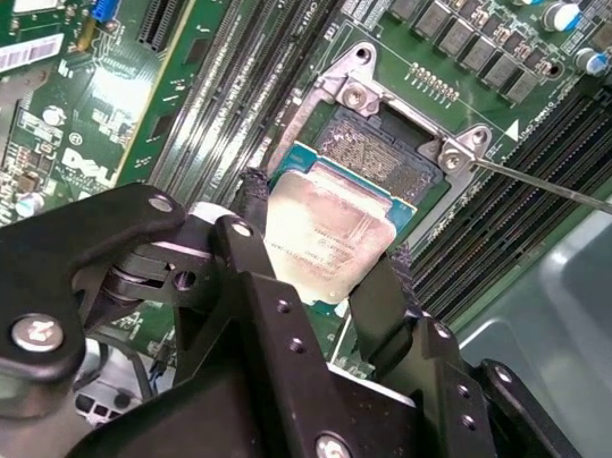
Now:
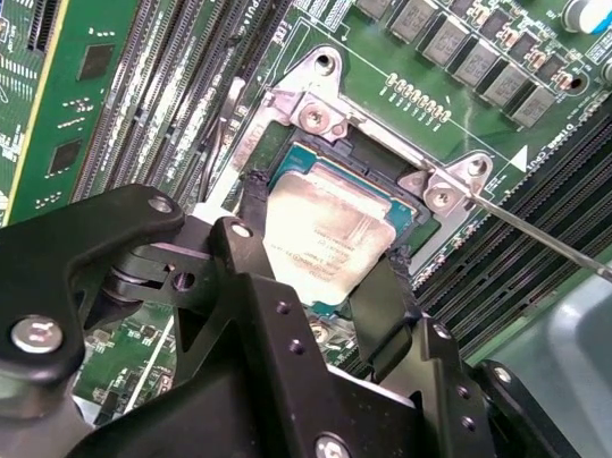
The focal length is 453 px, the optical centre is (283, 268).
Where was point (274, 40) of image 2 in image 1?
[325, 37]
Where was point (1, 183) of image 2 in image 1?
[95, 153]
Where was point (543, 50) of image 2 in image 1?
[528, 44]
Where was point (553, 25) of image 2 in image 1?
[535, 26]
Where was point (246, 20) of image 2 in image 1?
[304, 22]
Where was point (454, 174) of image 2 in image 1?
[462, 142]
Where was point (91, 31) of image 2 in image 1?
[198, 27]
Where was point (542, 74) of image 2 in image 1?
[528, 63]
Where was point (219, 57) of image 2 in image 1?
[283, 49]
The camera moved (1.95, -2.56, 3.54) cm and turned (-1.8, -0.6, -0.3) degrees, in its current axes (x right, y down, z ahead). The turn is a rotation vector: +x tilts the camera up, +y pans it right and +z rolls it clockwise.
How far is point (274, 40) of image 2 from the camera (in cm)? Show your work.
Match in image 1: (325, 37)
Lens distortion: small
Without the rotation = (325, 37) rotated by (1.8, 0.6, 0.3) degrees = (332, 19)
Shift in x = 332 - 274 = 58 px
Pixels from centre = 332 - 283 = 49 px
Depth = (focal length * move right - pixels from centre * move ahead) / shift = (453 * 1.95 - 49 * 3.54) / 58 = (883.35 - 173.46) / 58 = 709.89 / 58 = 12.2 cm
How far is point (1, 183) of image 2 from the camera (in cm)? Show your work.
Match in image 1: (95, 153)
Lens distortion: small
Without the rotation = (95, 153) rotated by (1.8, 0.6, 0.3) degrees = (100, 137)
Shift in x = 100 - 1 = 99 px
Pixels from centre = 100 - 283 = -183 px
Depth = (focal length * move right - pixels from centre * move ahead) / shift = (453 * 1.95 - (-183) * 3.54) / 99 = (883.35 - (-647.82)) / 99 = 1531.17 / 99 = 15.5 cm
